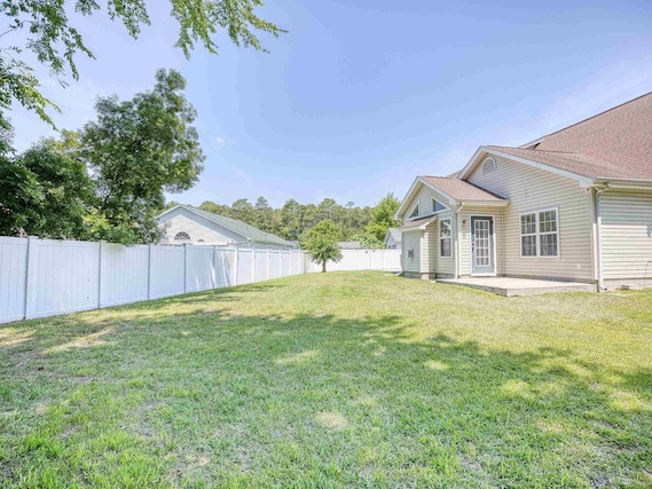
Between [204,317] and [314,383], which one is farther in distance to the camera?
[204,317]

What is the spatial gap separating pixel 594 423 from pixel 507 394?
595mm

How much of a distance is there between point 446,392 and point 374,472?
1.32 m

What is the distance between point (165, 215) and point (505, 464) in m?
23.7

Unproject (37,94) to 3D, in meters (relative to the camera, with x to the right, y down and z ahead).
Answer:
(-4.26, -2.21, 4.82)

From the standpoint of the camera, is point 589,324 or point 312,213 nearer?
point 589,324

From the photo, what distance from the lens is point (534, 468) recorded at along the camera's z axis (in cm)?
185

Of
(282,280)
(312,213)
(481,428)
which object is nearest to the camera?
(481,428)

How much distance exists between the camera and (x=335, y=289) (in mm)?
11092

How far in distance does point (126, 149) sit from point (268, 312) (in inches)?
275

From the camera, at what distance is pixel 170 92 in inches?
433

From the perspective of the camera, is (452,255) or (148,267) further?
(452,255)

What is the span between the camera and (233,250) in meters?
13.5

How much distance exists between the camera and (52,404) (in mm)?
2642

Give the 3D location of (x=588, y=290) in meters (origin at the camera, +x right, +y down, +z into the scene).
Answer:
(6.79, 1.19, 8.43)

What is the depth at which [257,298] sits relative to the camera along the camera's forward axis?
30.0ft

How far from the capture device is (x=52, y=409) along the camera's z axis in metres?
2.56

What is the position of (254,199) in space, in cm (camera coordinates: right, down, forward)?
(-1562, -979, 7178)

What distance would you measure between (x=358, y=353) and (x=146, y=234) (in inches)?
366

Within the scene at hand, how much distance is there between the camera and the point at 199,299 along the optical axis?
898 cm

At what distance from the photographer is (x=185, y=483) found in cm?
173

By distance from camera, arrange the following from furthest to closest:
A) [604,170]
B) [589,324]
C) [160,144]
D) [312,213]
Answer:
[312,213] > [160,144] > [604,170] > [589,324]

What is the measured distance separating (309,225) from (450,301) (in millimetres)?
63645
